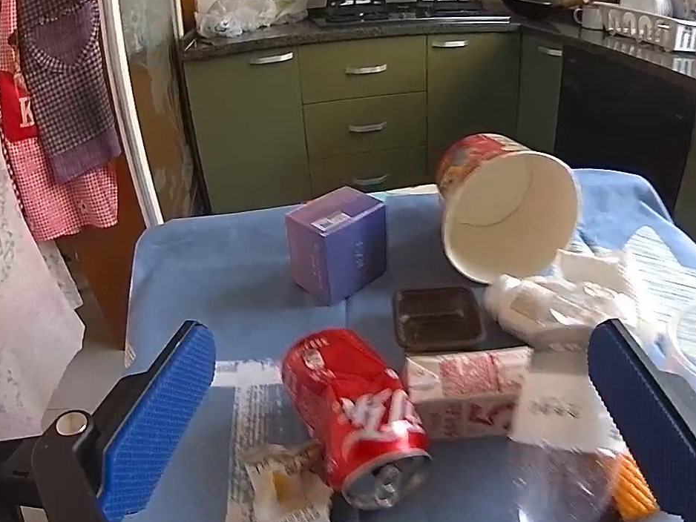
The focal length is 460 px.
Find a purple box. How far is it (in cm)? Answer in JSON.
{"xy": [335, 244], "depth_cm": 38.4}
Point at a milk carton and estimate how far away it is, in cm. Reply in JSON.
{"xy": [466, 392], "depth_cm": 26.0}
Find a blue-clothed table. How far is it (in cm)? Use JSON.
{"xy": [220, 262], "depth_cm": 46.2}
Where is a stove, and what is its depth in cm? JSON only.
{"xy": [399, 7], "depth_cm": 174.6}
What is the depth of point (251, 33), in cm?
154.5
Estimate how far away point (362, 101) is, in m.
1.64
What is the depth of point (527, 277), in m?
0.43
